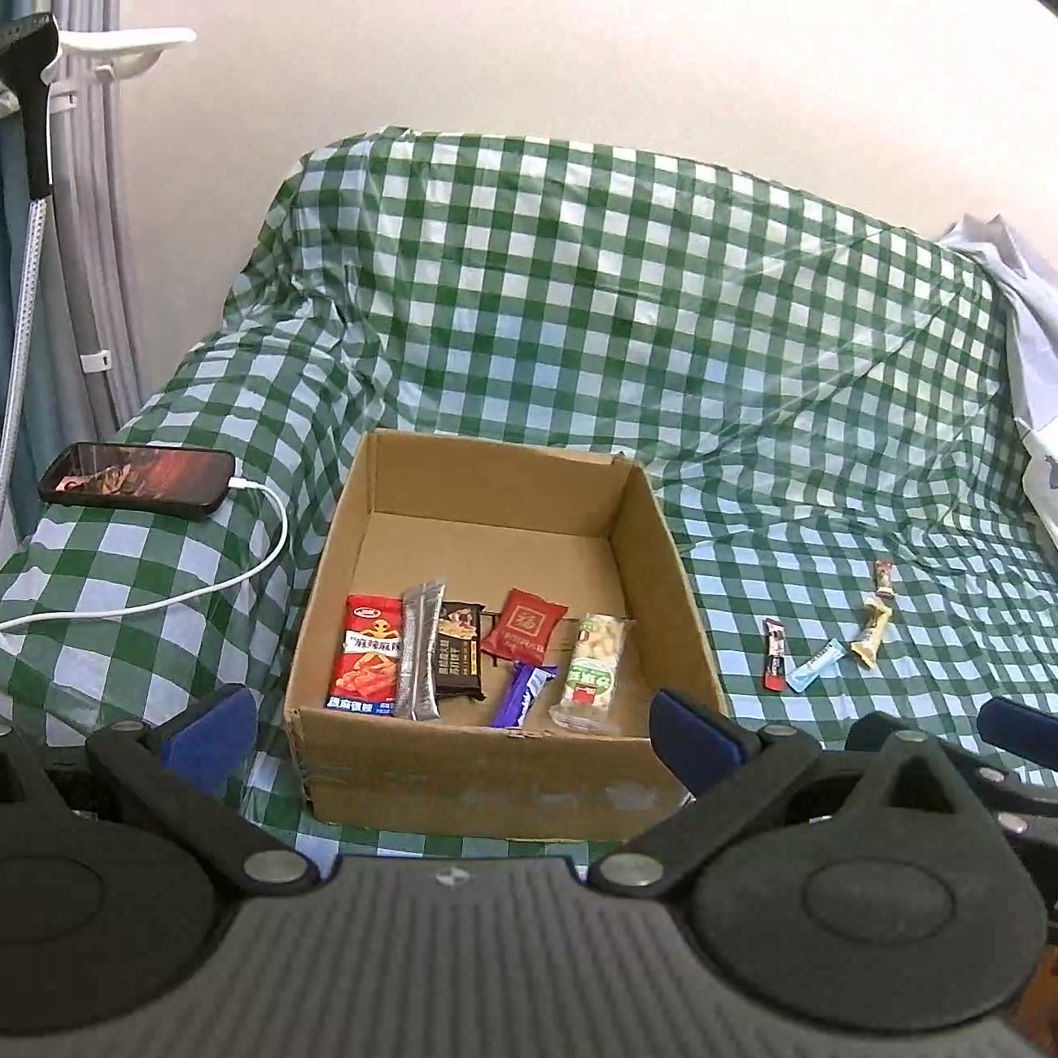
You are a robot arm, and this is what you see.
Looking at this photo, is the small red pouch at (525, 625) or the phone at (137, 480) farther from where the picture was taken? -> small red pouch
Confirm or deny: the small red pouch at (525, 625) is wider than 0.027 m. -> yes
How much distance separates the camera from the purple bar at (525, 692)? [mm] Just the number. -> 445
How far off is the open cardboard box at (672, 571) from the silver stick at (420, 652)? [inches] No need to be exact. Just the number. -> 8
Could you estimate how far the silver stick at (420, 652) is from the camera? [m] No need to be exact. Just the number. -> 0.47
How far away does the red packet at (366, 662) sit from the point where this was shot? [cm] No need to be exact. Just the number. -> 47
